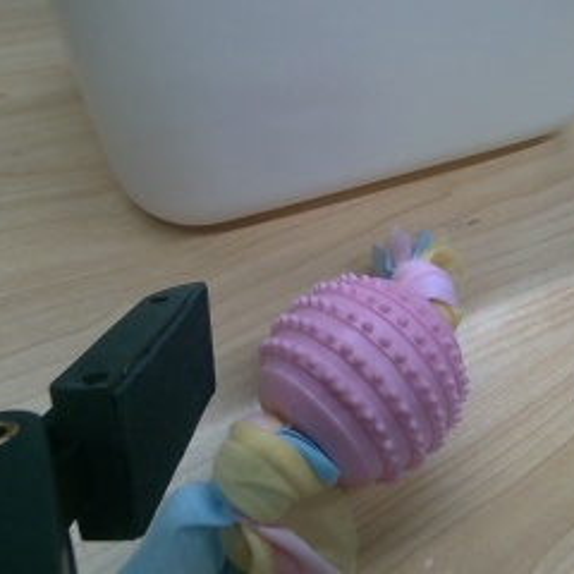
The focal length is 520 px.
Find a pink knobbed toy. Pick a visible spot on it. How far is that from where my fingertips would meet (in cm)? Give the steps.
Where the fingertips would meet: at (391, 322), depth ≈ 11.4 cm
Pink knobbed toy: at (362, 371), depth ≈ 12.0 cm
Ahead = object depth - fingertip depth = 12.0 - 11.4 = 0.6 cm
Right of the fingertips ≈ -0.6 cm
Down from the fingertips ≈ 1.2 cm
Straight-line distance = sqrt(ahead^2 + right^2 + down^2) = sqrt(0.6^2 + (-0.6)^2 + 1.2^2) = 1.5 cm
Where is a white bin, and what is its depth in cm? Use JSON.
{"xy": [271, 101], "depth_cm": 17.2}
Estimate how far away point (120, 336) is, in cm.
7.9
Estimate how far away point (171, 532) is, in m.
0.115
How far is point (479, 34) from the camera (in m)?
0.192
